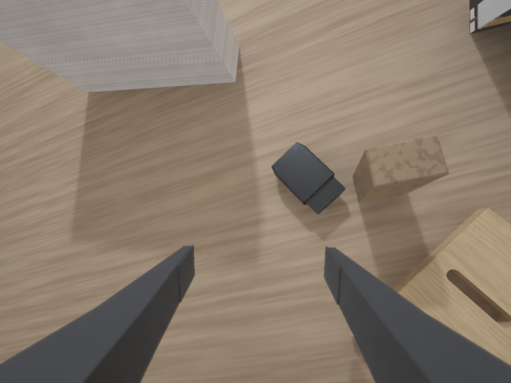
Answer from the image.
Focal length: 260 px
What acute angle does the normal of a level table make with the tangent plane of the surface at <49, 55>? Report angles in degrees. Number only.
0
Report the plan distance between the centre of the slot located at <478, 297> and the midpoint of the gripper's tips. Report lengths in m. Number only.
0.110
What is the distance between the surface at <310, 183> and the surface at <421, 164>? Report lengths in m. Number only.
0.067
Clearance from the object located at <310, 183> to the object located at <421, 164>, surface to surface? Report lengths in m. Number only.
0.007
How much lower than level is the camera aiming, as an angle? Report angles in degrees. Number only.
72
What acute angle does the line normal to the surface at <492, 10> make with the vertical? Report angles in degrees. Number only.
90
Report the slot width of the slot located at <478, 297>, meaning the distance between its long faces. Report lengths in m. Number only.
0.007
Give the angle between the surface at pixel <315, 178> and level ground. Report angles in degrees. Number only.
0
